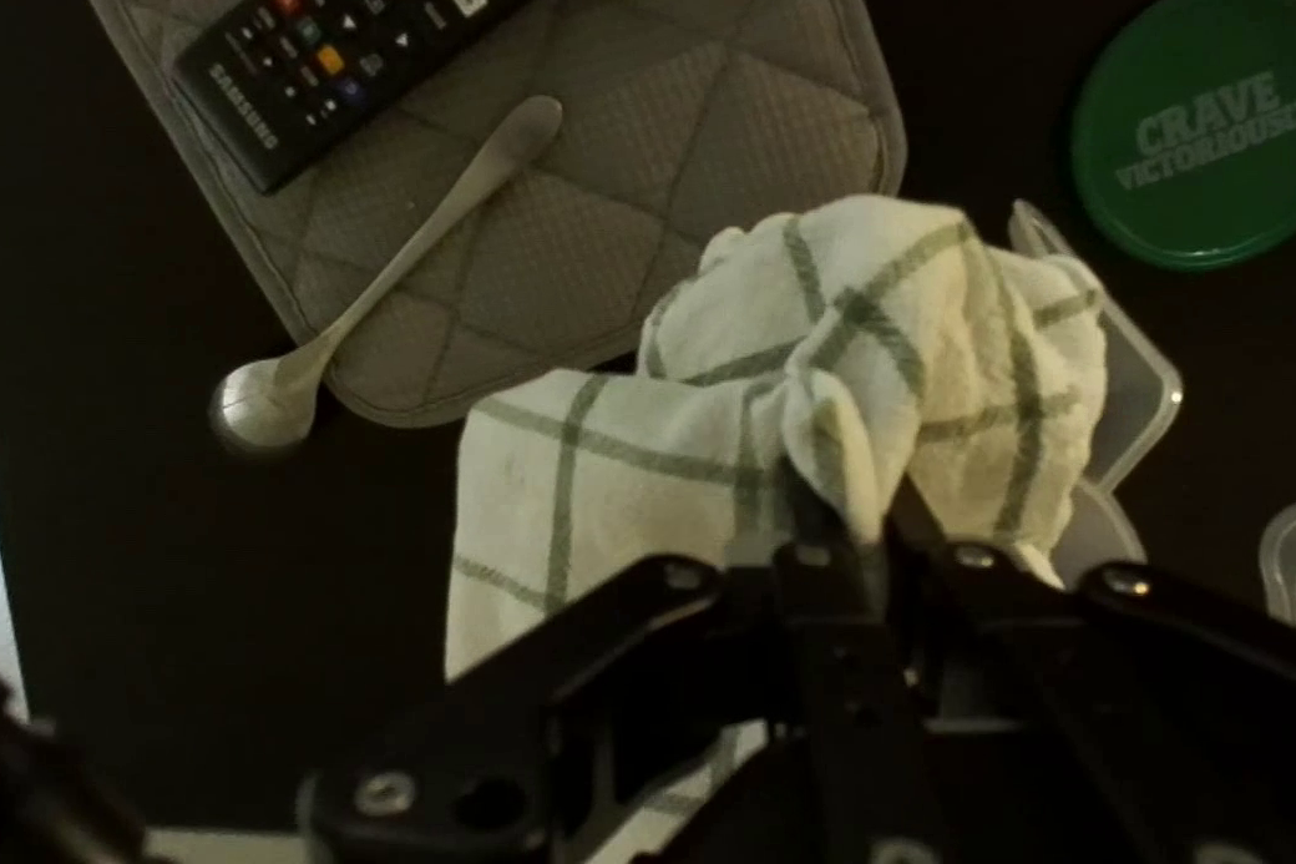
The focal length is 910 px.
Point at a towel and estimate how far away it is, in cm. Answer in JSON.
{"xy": [871, 350], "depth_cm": 15.7}
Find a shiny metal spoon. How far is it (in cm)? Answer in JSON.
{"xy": [262, 404], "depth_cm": 30.6}
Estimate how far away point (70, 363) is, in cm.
31.6
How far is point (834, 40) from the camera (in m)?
0.27
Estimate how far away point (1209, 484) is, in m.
0.32
